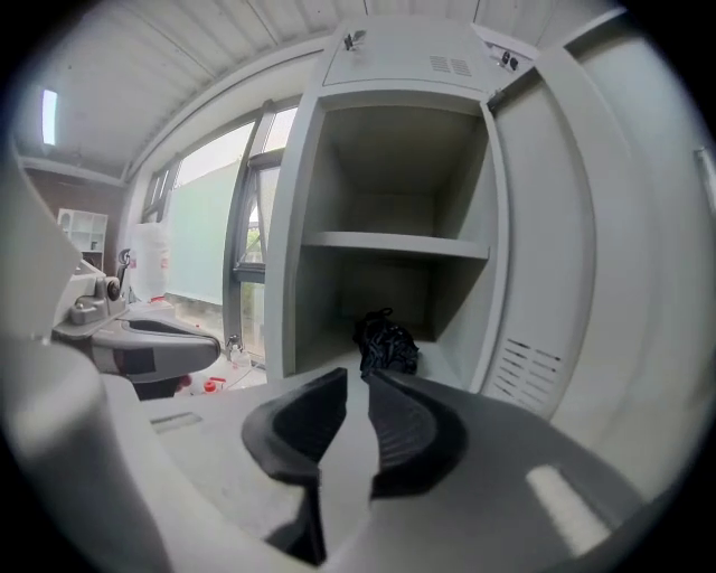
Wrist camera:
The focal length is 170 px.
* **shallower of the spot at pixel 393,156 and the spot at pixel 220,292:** The spot at pixel 393,156
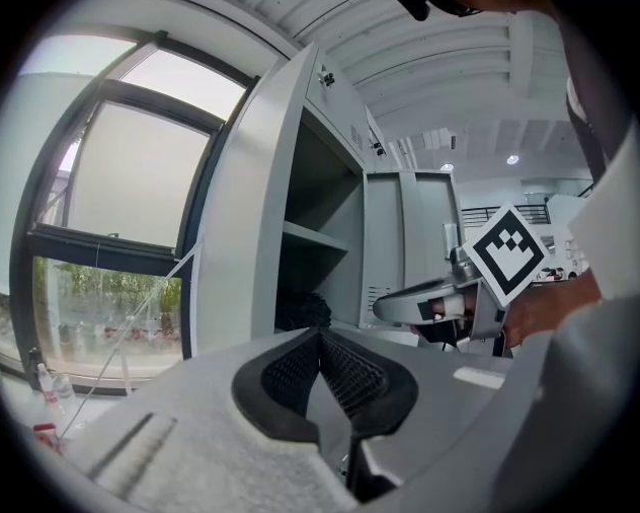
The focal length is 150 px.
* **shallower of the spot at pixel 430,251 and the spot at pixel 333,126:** The spot at pixel 333,126
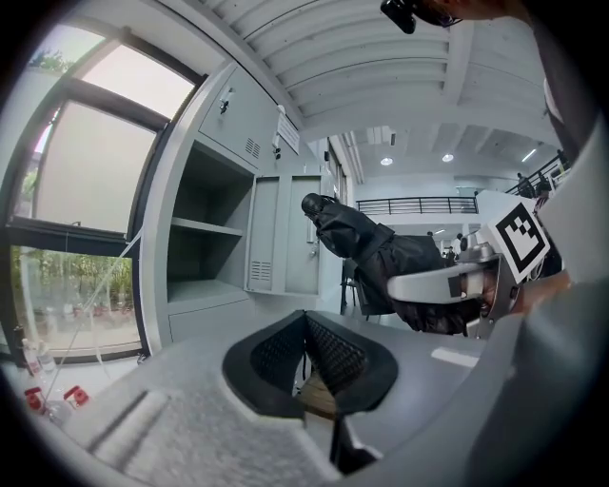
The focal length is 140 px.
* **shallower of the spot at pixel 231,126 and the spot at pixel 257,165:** The spot at pixel 231,126
